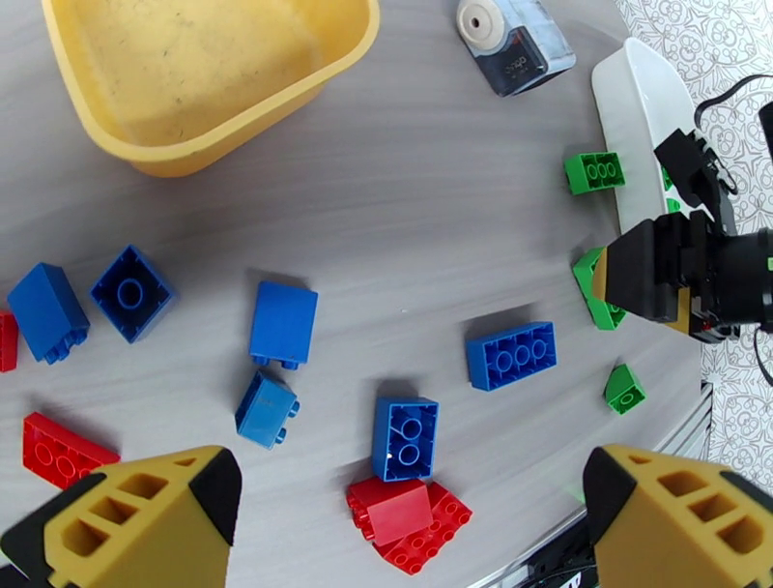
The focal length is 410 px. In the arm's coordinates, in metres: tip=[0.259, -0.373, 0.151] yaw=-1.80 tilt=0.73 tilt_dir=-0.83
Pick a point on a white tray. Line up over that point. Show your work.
White tray: pixel (633, 115)
Going straight down, the gripper lands at: (299, 404)
Error right in the image ≈ 0.273 m
Error up in the image ≈ 0.222 m
Image right, in the arm's axes = (cos(yaw), sin(yaw)) = (cos(-1.80), sin(-1.80)) = (-0.227, -0.974)
Image up, in the arm's axes = (-sin(yaw), cos(yaw)) = (0.974, -0.227)
Move = error right · image right + error up · image up = 0.273 · (-0.227, -0.974) + 0.222 · (0.974, -0.227) = (0.154, -0.316) m
Target = tip + move = (0.259, -0.373) + (0.154, -0.316) = (0.413, -0.689) m
Length of the move = √(0.154² + (-0.316)²) = 0.352 m
Lined up before moving (within 0.02 m)? 0.352 ≥ 0.02, so no
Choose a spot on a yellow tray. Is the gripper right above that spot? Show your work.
Yellow tray: pixel (194, 145)
Going straight down, the gripper lands at: (299, 404)
Error right in the image ≈ -0.057 m
Error up in the image ≈ 0.107 m
Image right, in the arm's axes = (cos(yaw), sin(yaw)) = (cos(-1.80), sin(-1.80)) = (-0.227, -0.974)
Image up, in the arm's axes = (-sin(yaw), cos(yaw)) = (0.974, -0.227)
Move = error right · image right + error up · image up = -0.057 · (-0.227, -0.974) + 0.107 · (0.974, -0.227) = (0.117, 0.031) m
Target = tip + move = (0.259, -0.373) + (0.117, 0.031) = (0.376, -0.342) m
Length of the move = √(0.117² + 0.031²) = 0.121 m
Lined up (within 0.02 m)? 0.121 ≥ 0.02, so no
